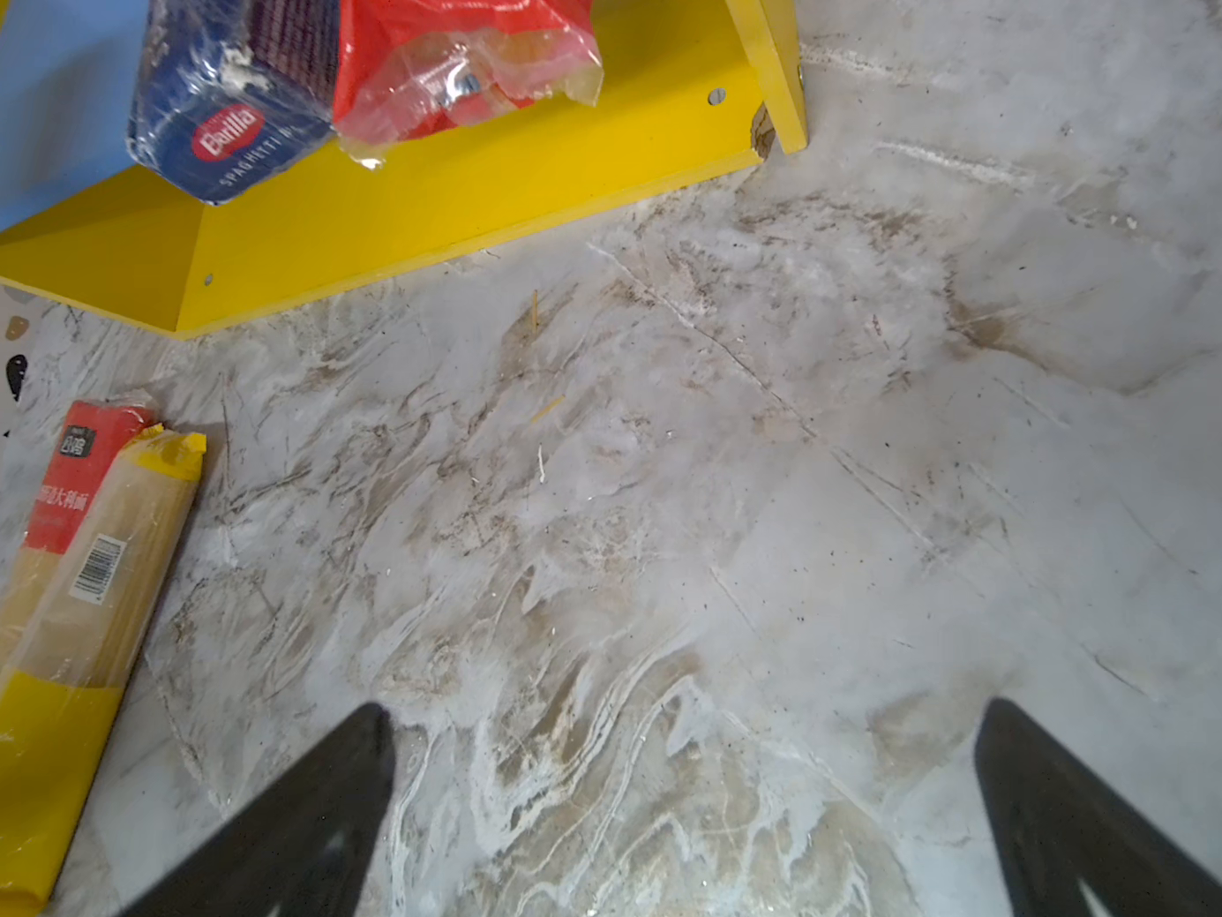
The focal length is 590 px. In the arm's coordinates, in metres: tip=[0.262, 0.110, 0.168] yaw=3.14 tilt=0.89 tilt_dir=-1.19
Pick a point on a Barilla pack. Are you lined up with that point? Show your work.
Barilla pack: pixel (231, 114)
Spot straight below the gripper: (849, 662)
Gap right in the picture ≈ -0.143 m
Gap up in the picture ≈ 0.155 m
Picture right, in the arm's axes = (cos(yaw), sin(yaw)) = (cos(3.14), sin(3.14)) = (-1.000, 0.002)
Picture up, in the arm's axes = (-sin(yaw), cos(yaw)) = (-0.002, -1.000)
Move = gap right · picture right + gap up · picture up = -0.143 · (-1.000, 0.002) + 0.155 · (-0.002, -1.000) = (0.143, -0.155) m
Target = tip + move = (0.262, 0.110) + (0.143, -0.155) = (0.405, -0.045) m
Length of the move = √(0.143² + (-0.155)²) = 0.211 m
Lined up (within 0.02 m)? 0.211 ≥ 0.02, so no
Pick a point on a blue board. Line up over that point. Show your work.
Blue board: pixel (42, 131)
Spot straight below the gripper: (849, 662)
Gap right in the picture ≈ -0.373 m
Gap up in the picture ≈ 0.247 m
Picture right, in the arm's axes = (cos(yaw), sin(yaw)) = (cos(3.14), sin(3.14)) = (-1.000, 0.002)
Picture up, in the arm's axes = (-sin(yaw), cos(yaw)) = (-0.002, -1.000)
Move = gap right · picture right + gap up · picture up = -0.373 · (-1.000, 0.002) + 0.247 · (-0.002, -1.000) = (0.373, -0.248) m
Target = tip + move = (0.262, 0.110) + (0.373, -0.248) = (0.635, -0.138) m
Length of the move = √(0.373² + (-0.248)²) = 0.448 m
Lined up before the move (within 0.02 m)? 0.448 ≥ 0.02, so no
